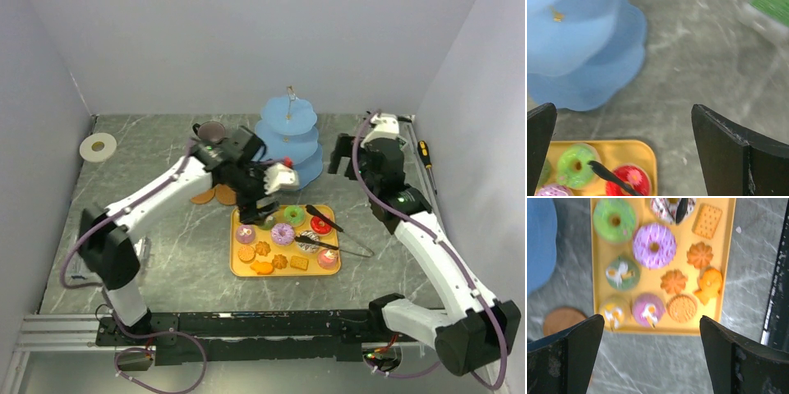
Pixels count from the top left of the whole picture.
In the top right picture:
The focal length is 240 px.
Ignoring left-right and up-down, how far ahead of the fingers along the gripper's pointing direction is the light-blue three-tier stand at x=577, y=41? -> Around 184 millimeters
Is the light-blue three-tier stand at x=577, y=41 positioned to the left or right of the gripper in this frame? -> Left
